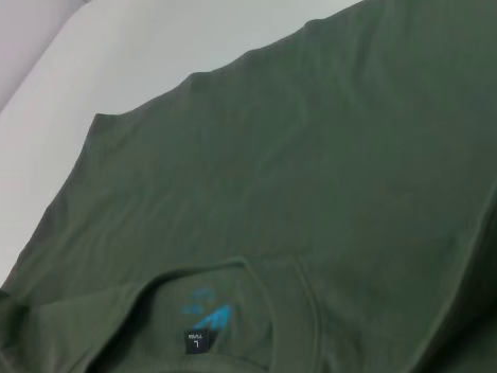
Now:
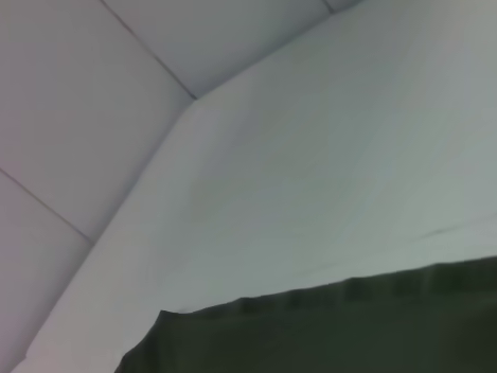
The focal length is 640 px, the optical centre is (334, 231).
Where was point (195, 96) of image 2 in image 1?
[86, 0]
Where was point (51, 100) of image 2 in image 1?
out of view
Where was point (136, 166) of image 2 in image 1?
[11, 81]
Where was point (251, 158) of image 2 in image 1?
[150, 71]
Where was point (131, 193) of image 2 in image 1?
[5, 111]
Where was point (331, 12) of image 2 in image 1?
out of view
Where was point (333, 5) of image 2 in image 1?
out of view
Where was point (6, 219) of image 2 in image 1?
out of view
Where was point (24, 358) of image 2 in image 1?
out of view
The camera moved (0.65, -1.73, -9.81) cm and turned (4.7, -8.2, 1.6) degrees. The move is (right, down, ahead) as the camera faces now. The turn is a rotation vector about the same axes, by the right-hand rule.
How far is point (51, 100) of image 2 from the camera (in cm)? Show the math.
Match in image 1: out of view, so can't triangulate
Depth by eye ≈ 107.7 cm
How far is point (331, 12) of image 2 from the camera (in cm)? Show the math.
Match in image 1: out of view, so can't triangulate
Depth by eye ≈ 105.5 cm
